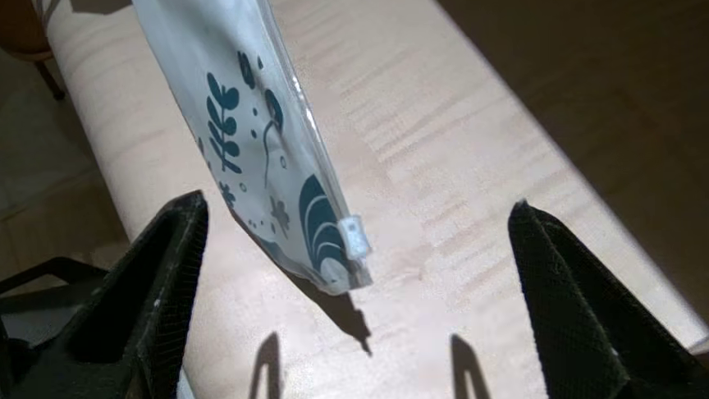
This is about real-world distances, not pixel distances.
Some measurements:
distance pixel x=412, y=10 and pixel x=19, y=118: 1303 mm
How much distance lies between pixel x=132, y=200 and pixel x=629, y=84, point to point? 269 mm
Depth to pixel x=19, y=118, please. 1278 mm
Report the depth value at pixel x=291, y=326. 236 mm
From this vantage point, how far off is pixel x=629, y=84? 291 mm
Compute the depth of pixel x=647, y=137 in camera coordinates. 277 mm
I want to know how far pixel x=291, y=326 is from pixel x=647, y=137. 201 mm
